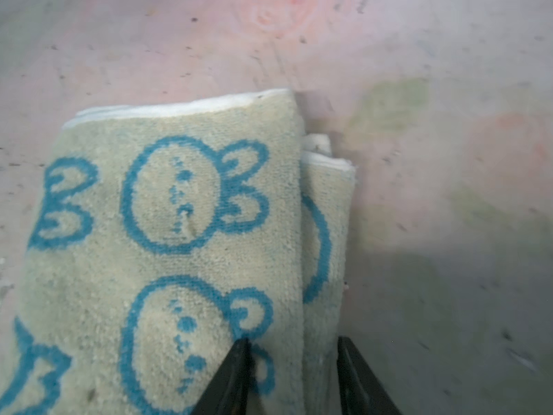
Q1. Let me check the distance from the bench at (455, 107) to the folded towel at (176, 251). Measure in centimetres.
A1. Best guess: 15.2 cm.

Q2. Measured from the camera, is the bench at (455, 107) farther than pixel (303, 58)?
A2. no

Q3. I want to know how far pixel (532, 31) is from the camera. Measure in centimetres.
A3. Approximately 12.2 cm.

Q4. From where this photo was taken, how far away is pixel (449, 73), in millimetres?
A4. Looks like 124 mm.

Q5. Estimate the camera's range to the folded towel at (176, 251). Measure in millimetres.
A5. About 100 mm from the camera.

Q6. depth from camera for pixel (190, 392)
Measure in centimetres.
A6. I'd say 8.8 cm.

